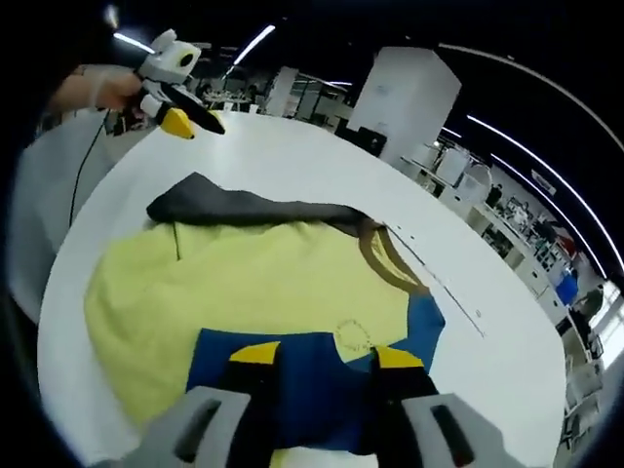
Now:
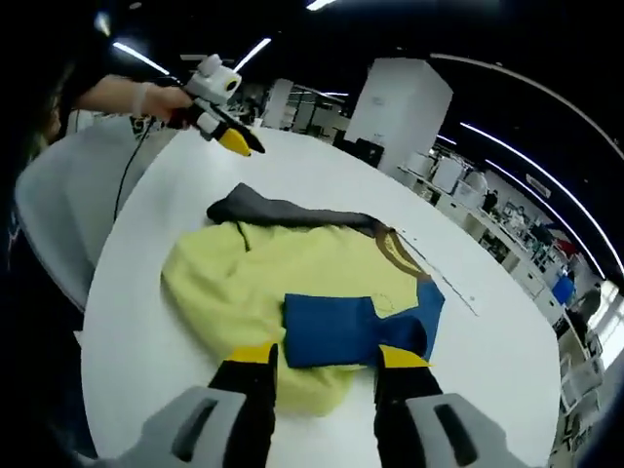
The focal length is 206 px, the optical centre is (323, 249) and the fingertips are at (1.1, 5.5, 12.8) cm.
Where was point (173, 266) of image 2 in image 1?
[91, 289]
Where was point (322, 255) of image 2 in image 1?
[277, 265]
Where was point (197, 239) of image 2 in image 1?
[121, 249]
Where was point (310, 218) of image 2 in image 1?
[269, 214]
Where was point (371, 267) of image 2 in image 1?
[347, 280]
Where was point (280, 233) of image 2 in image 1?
[226, 236]
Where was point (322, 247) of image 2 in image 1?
[280, 252]
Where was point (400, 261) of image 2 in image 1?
[388, 270]
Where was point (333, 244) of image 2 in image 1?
[298, 248]
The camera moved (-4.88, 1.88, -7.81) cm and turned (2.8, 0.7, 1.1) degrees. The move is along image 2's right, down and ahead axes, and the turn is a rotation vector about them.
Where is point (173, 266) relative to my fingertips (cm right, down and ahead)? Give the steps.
Same point in image 1: (91, 289)
Lens distortion: too large to triangulate
Estimated depth ≈ 15.7 cm
Right of the camera ≈ -14.3 cm
Down from the camera ≈ 1.6 cm
Offset = (right, down, depth) − fingertips = (-14.3, 1.6, 15.7) − (1.1, 5.5, 12.8) = (-15.4, -3.9, 2.9) cm
If I closed now, would that point be between the fingertips? no
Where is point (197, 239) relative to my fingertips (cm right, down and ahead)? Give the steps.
Same point in image 1: (121, 249)
Lens distortion: too large to triangulate
Estimated depth ≈ 20.2 cm
Right of the camera ≈ -14.3 cm
Down from the camera ≈ -1.2 cm
Offset = (right, down, depth) − fingertips = (-14.3, -1.2, 20.2) − (1.1, 5.5, 12.8) = (-15.4, -6.7, 7.4) cm
If I closed now, would that point be between the fingertips? no
